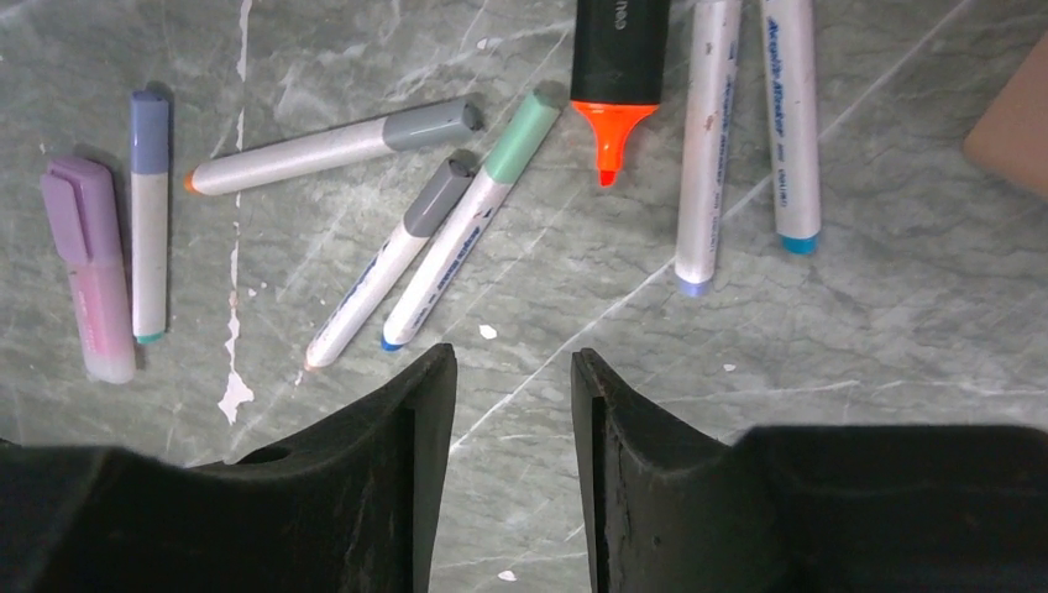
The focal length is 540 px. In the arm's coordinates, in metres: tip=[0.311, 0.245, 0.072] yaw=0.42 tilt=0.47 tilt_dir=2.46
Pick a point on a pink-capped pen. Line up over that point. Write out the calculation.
Pink-capped pen: pixel (78, 179)
Spot straight below the gripper: (557, 270)
Gap right in the image: about -0.196 m
Gap up in the image: about 0.029 m
Image right, in the arm's axes = (cos(yaw), sin(yaw)) = (cos(0.42), sin(0.42)) = (0.913, 0.408)
Image up, in the arm's axes = (-sin(yaw), cos(yaw)) = (-0.408, 0.913)
Move = gap right * image right + gap up * image up = -0.196 * (0.913, 0.408) + 0.029 * (-0.408, 0.913) = (-0.191, -0.053) m
New position = tip + move = (0.311, 0.245) + (-0.191, -0.053) = (0.120, 0.192) m
Distance to move = sqrt((-0.191)^2 + (-0.053)^2) = 0.198 m
Lined up to begin with (within 0.02 m)? 0.198 >= 0.02, so no
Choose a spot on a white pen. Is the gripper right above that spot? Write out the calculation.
White pen: pixel (714, 31)
Spot straight below the gripper: (557, 270)
Gap right in the image: about 0.046 m
Gap up in the image: about 0.083 m
Image right, in the arm's axes = (cos(yaw), sin(yaw)) = (cos(0.42), sin(0.42)) = (0.913, 0.408)
Image up, in the arm's axes = (-sin(yaw), cos(yaw)) = (-0.408, 0.913)
Move = gap right * image right + gap up * image up = 0.046 * (0.913, 0.408) + 0.083 * (-0.408, 0.913) = (0.008, 0.095) m
New position = tip + move = (0.311, 0.245) + (0.008, 0.095) = (0.319, 0.340) m
Distance to move = sqrt(0.008^2 + 0.095^2) = 0.095 m
Lined up (within 0.02 m)? 0.095 >= 0.02, so no
